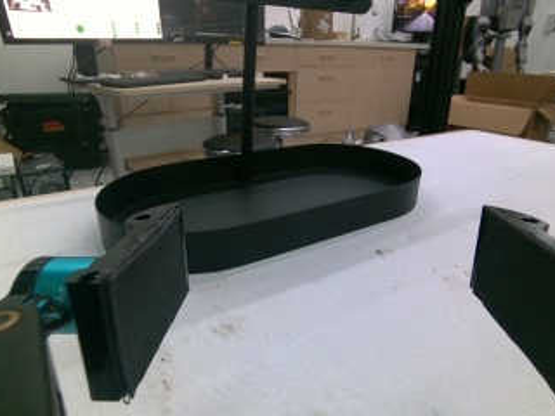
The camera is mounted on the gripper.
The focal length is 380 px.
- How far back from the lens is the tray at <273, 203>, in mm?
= 362
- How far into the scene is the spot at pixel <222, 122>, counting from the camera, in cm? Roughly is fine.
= 215
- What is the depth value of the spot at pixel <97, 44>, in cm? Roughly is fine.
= 160
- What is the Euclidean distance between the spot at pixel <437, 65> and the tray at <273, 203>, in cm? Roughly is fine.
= 142
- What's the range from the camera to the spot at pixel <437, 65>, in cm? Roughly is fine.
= 148
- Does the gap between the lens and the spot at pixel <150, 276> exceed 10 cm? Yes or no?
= no
